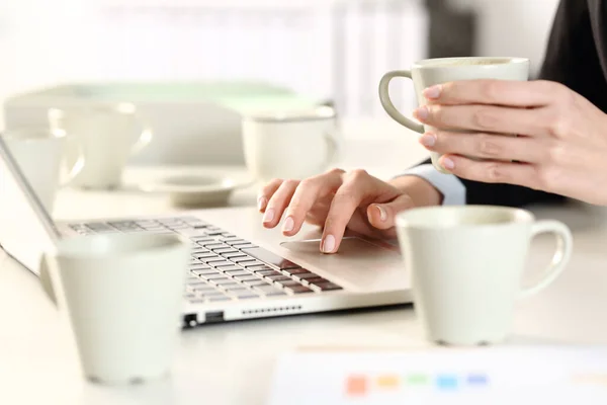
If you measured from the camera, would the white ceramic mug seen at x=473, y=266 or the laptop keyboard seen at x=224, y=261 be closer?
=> The white ceramic mug is closer to the camera.
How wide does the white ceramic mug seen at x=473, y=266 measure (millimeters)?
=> About 116 millimeters across.
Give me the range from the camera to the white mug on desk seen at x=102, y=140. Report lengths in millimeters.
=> Its depth is about 1613 millimeters.
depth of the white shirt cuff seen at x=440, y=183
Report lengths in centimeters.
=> Approximately 144.0 centimeters.
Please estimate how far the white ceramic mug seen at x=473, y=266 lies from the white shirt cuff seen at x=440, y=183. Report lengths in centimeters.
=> Just about 40.8 centimeters.
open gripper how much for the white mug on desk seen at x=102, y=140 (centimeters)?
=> Roughly 10.3 centimeters.
